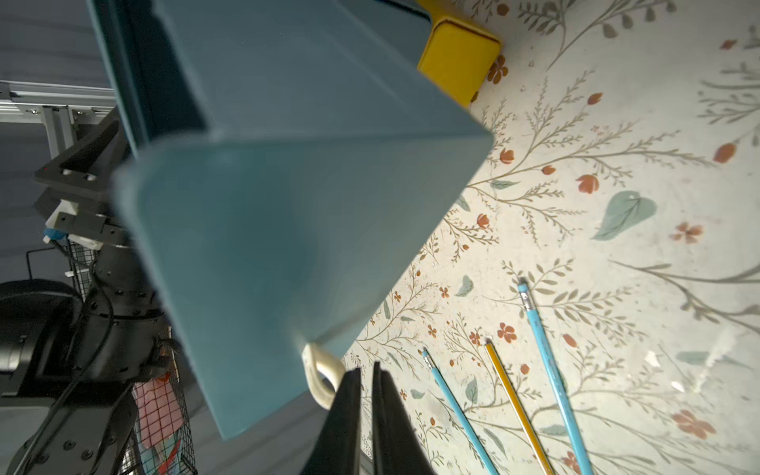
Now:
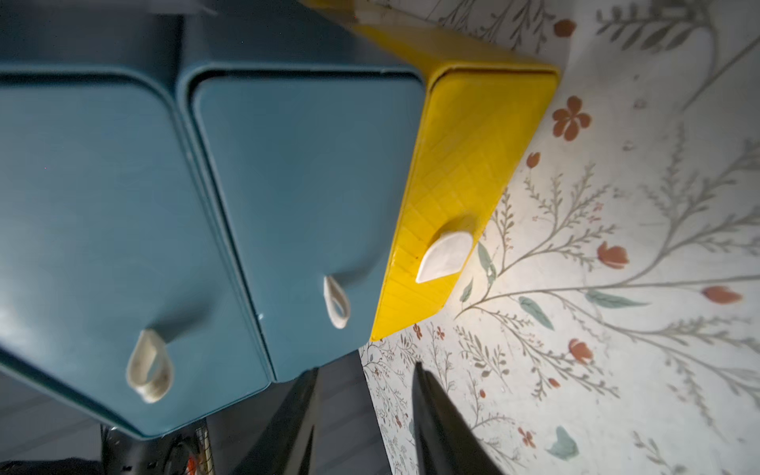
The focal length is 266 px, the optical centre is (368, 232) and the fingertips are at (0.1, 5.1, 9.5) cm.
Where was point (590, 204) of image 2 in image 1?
[500, 125]
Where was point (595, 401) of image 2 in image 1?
[486, 250]
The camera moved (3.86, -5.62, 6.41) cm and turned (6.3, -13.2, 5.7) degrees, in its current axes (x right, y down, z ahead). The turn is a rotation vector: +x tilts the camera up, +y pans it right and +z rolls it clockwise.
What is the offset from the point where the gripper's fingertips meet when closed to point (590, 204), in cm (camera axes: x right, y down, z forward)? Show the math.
Match in image 1: (500, 125)
Lens distortion: small, but non-square pixels can throw off triangulation
Depth ≈ 12.2 cm
Right of the camera = (x − centre x) × depth / focal length = (590 − 368) × 12.2 / 266 = 10.2 cm
Down from the camera = (y − centre y) × depth / focal length = (204 − 232) × 12.2 / 266 = -1.3 cm
From the fingertips = (right, down, depth) − fingertips = (10.2, -1.3, 12.2) − (0.1, 5.1, 9.5) = (10.1, -6.4, 2.7) cm
Between the fingers? no
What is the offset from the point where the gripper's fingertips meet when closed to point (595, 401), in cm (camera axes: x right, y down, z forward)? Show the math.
Match in image 1: (486, 250)
Lens distortion: small
Corrected for the turn = (486, 250) rotated by (-6.3, 13.2, -5.7) degrees = (575, 268)
Parallax in y = 268 − 401 = -133 px
Pixels from centre = 268 − 232 = 36 px
Depth = (focal length × move down − pixels from centre × move ahead) / parallax = (266 × (-5.62) − 36 × 6.41) / (-133) = (-1494.92 − 230.76) / (-133) = -1725.68 / (-133) = 13.0 cm
Right of the camera ≈ 11.1 cm
Down from the camera ≈ 7.8 cm
From the fingertips = (right, down, depth) − fingertips = (11.1, 7.8, 13.0) − (0.1, 5.1, 9.5) = (11.0, 2.7, 3.5) cm
Between the fingers? no
